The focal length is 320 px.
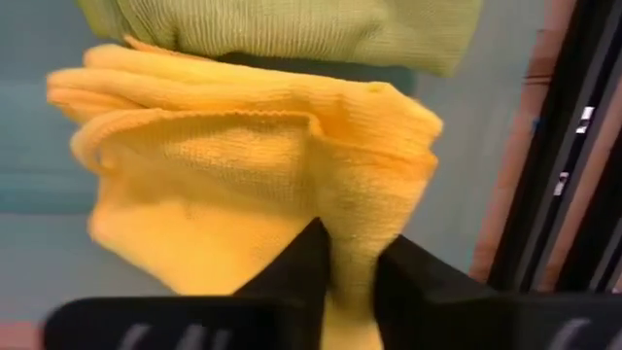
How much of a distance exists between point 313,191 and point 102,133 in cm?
7.7

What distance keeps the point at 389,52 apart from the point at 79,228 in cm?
19.3

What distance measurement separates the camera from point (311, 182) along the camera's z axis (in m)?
0.10

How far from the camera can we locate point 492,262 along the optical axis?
0.729 feet

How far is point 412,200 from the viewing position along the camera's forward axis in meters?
0.08

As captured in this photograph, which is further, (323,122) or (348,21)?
(348,21)

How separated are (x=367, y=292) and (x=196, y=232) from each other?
0.252 ft

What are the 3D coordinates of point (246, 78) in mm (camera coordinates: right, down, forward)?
(-24, -33, 106)

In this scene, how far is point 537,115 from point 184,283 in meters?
0.21

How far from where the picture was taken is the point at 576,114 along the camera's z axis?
174 millimetres

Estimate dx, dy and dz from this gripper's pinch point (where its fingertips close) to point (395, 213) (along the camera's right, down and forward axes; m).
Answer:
(0.009, -0.009, -0.030)

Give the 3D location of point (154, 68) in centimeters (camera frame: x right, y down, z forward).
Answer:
(-5.8, -3.9, 11.3)

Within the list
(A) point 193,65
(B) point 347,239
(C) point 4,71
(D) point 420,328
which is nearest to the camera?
(D) point 420,328

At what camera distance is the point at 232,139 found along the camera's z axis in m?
0.10

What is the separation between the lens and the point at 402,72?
0.554ft

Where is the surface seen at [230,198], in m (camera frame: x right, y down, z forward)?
(-0.032, 0.008, 0.119)

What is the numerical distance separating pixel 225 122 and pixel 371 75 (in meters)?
0.09

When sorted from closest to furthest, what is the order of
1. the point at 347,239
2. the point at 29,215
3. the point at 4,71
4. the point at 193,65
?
the point at 347,239
the point at 193,65
the point at 4,71
the point at 29,215

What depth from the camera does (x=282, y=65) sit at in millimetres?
158

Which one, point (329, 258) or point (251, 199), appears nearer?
point (329, 258)

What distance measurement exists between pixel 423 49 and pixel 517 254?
153 millimetres

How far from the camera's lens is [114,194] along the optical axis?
0.13m

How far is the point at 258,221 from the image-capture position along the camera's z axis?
0.12 meters

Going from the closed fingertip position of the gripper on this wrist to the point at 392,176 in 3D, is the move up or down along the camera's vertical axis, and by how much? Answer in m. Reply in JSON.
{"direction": "up", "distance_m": 0.019}

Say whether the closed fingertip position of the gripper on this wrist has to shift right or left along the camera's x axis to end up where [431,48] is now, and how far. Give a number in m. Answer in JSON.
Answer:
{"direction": "right", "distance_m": 0.042}

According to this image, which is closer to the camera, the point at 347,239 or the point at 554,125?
the point at 347,239

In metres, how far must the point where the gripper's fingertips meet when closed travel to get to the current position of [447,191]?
0.12
